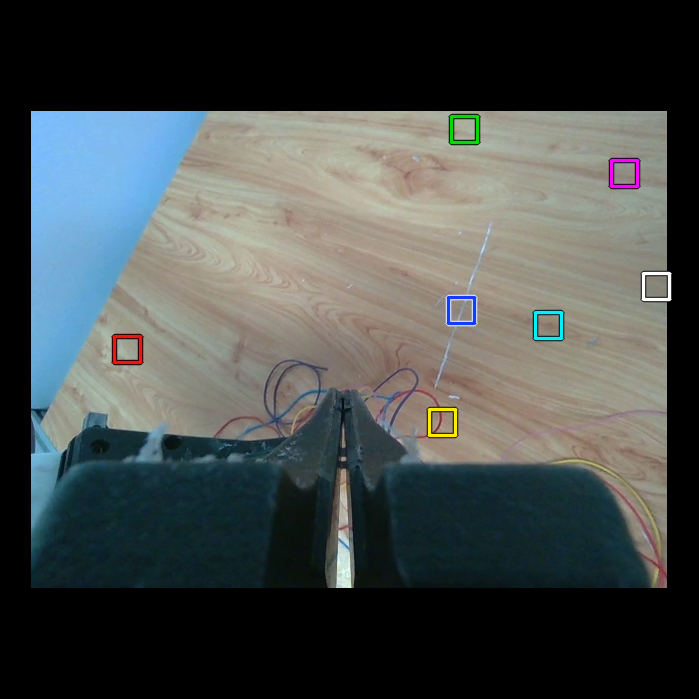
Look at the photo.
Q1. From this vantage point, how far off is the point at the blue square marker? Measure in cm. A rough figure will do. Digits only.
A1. 36

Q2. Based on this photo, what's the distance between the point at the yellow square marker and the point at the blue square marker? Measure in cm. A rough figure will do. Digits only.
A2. 11

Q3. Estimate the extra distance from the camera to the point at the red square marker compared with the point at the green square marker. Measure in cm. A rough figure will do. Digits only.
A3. 17

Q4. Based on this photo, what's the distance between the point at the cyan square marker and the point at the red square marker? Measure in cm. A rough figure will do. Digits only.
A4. 56

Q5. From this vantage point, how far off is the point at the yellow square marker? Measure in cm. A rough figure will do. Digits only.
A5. 34

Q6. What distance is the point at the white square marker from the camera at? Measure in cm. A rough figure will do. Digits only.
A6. 30

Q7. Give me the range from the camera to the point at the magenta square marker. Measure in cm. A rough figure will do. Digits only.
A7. 33

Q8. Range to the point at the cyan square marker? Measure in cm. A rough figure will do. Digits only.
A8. 33

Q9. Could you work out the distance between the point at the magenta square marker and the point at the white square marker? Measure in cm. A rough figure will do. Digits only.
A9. 11

